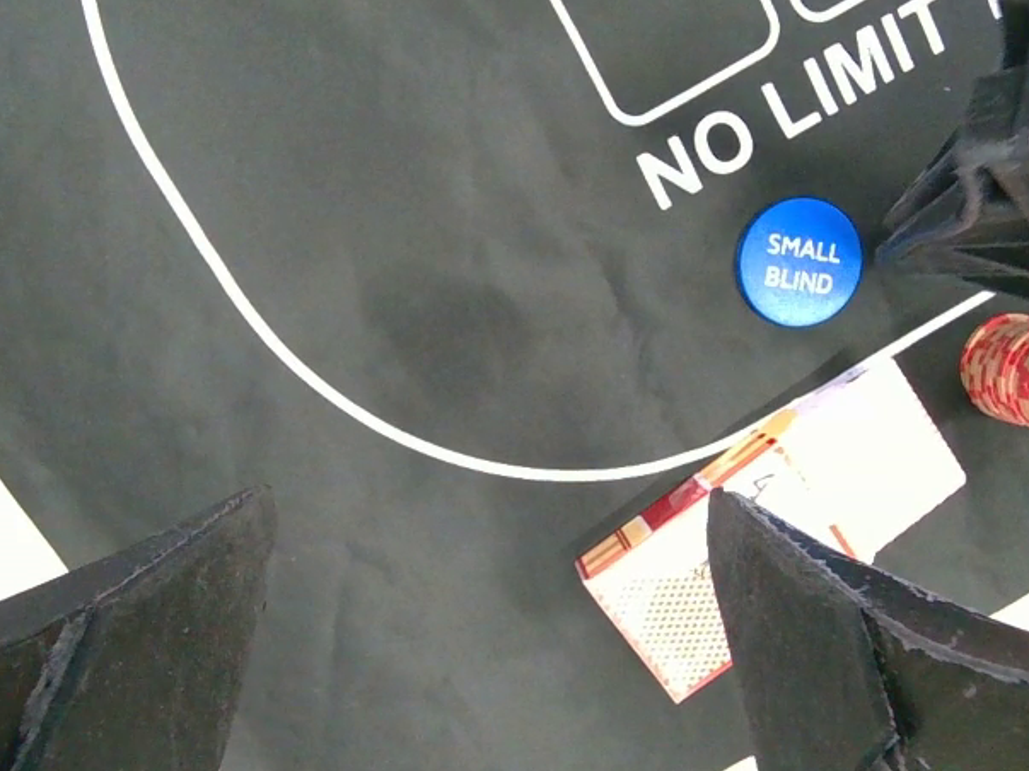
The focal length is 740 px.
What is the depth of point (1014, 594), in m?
0.316
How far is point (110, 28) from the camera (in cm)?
24.8
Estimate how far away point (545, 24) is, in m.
0.260
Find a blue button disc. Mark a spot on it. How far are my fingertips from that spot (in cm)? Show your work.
Where the fingertips would meet: at (490, 505), depth ≈ 14.8 cm
Blue button disc: at (797, 258), depth ≈ 27.8 cm
Forward = object depth - fingertip depth = 27.8 - 14.8 = 13.0 cm
Right of the fingertips ≈ 11.0 cm
Down from the fingertips ≈ -7.2 cm
Distance = sqrt(forward^2 + right^2 + down^2) = sqrt(13.0^2 + 11.0^2 + (-7.2)^2) = 18.5 cm
